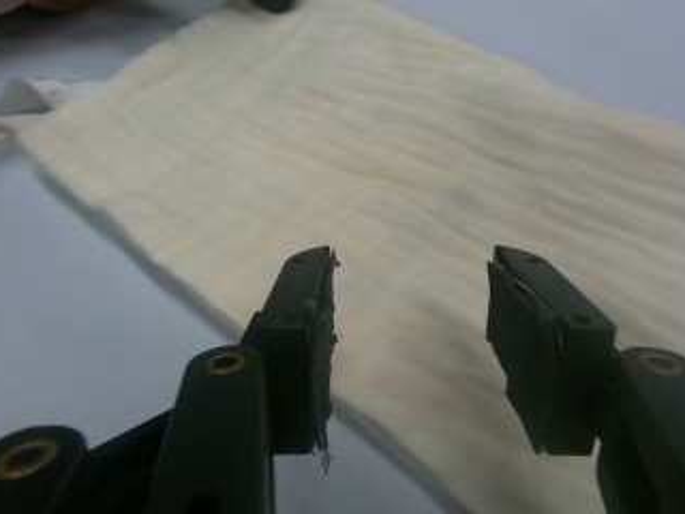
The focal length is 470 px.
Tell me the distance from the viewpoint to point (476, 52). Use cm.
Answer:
19.5 cm
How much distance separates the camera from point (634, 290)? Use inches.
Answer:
5.3 in
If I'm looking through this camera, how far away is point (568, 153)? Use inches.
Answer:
6.4 in
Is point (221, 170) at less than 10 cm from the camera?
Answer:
no
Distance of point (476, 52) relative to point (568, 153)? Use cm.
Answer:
6.4 cm
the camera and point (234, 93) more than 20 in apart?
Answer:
no
